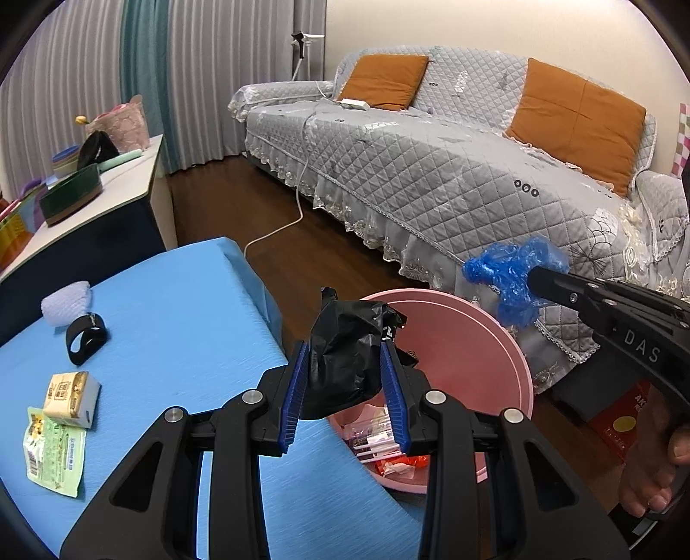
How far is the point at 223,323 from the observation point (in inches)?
9.64

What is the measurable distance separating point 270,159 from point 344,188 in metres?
0.64

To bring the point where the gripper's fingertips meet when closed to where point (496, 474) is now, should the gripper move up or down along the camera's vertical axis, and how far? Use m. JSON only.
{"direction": "down", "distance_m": 0.020}

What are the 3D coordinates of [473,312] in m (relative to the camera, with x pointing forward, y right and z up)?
(0.318, 0.167, -0.041)

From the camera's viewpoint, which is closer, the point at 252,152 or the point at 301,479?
the point at 301,479

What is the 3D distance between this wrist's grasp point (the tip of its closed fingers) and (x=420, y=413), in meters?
0.06

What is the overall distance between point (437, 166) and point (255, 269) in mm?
613

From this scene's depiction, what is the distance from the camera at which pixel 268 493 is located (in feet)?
0.43

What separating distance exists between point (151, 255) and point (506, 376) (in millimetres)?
524

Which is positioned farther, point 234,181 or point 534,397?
point 234,181

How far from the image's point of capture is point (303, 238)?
0.96 m

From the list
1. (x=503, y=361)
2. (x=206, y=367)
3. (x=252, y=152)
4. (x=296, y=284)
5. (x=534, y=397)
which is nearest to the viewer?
(x=206, y=367)

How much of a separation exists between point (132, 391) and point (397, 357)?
0.24m

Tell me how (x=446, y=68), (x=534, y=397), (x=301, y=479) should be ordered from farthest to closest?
(x=446, y=68) > (x=534, y=397) > (x=301, y=479)

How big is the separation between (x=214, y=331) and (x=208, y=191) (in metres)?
1.43

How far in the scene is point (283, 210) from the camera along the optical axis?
3.732ft

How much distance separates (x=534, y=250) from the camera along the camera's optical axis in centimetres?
14.6

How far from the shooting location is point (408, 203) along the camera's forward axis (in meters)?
0.60

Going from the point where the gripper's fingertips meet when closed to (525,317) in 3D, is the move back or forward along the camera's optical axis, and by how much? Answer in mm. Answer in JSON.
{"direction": "forward", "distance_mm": 20}

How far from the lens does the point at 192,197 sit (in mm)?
1301

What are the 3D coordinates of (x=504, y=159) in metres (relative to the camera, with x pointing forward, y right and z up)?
(0.433, 0.325, 0.249)

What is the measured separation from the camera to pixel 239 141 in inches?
73.23

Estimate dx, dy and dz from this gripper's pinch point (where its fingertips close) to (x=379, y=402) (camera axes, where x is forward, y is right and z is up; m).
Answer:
(0.351, 0.066, -0.204)

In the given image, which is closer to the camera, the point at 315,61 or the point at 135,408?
the point at 135,408

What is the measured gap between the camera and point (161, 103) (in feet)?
4.12

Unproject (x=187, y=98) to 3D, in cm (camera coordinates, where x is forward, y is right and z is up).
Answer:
(138.0, -119.3, 137.3)

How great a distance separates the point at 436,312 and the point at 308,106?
1.30 m
